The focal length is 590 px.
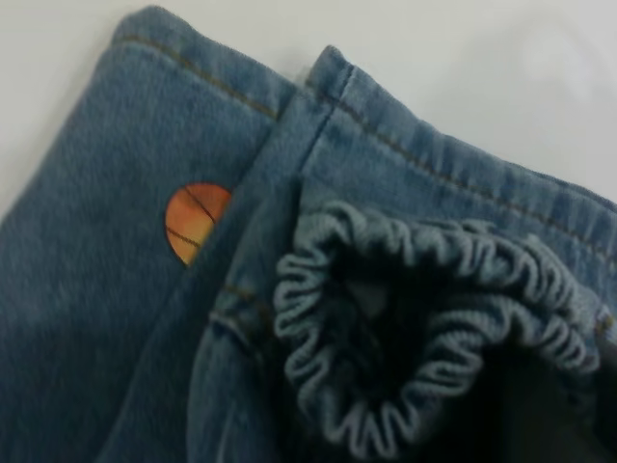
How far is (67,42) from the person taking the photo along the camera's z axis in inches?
6.83

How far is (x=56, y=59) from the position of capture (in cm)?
17.1

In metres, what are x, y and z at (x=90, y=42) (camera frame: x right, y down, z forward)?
(-0.067, -0.058, 0.176)

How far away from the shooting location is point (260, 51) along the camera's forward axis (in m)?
0.197

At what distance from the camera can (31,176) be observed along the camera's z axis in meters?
0.159

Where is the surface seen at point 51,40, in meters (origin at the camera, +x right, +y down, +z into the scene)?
(-0.076, -0.057, 0.172)

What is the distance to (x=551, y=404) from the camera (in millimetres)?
94

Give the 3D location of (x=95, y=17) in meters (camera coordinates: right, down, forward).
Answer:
(-0.066, -0.066, 0.179)

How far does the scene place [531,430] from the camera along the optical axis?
8.7 centimetres

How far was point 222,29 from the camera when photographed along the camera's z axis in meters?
0.192

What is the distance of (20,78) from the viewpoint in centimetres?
16.5

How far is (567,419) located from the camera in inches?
3.56
